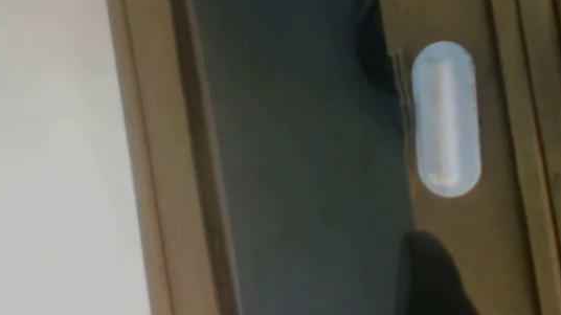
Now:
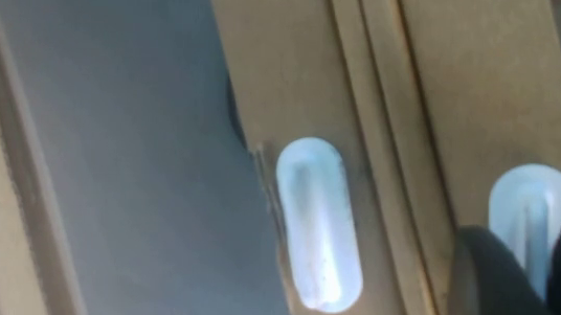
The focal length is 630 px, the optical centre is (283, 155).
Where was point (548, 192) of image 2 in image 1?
out of view
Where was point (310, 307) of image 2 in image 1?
[432, 190]
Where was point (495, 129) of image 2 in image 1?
out of view
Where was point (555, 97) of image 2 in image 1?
out of view
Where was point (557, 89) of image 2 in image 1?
out of view
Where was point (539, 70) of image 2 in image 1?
out of view
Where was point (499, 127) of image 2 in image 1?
out of view
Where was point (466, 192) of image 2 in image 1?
out of view
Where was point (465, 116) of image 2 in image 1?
out of view
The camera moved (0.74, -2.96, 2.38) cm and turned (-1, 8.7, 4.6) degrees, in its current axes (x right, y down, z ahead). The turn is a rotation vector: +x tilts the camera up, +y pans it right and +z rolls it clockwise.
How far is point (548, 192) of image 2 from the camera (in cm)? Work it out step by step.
In image 1: out of view, so can't triangulate
Estimated depth: about 11.6 cm
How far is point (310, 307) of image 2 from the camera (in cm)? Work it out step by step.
In image 1: (432, 190)
Lens distortion: small
Corrected for the turn = (432, 190) rotated by (1, -8.7, -4.6) degrees = (336, 170)
Disparity in y = 170 - 307 = -137 px
Pixels from centre = 170 - 155 = 15 px
Depth = (focal length * move down - pixels from centre * move ahead) / disparity = (630 * (-2.96) - 15 * 2.38) / (-137) = (-1864.8 - 35.7) / (-137) = -1900.5 / (-137) = 13.9 cm
